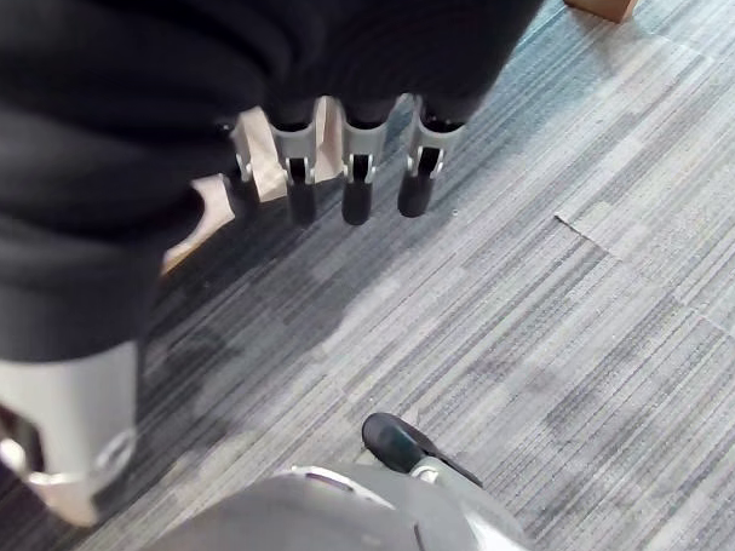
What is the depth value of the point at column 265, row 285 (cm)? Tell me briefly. Roughly 68.0 centimetres from the viewpoint.
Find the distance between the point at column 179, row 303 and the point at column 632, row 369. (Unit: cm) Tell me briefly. ~74.4 centimetres
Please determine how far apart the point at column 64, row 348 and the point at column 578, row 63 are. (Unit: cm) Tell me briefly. Somewhere around 92.2 centimetres.
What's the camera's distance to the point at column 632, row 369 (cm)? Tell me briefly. Around 55.0 centimetres.
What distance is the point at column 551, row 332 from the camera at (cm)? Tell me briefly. Somewhere near 58.4 centimetres.
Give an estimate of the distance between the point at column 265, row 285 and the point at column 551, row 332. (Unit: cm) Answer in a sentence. It's about 47.8 centimetres.
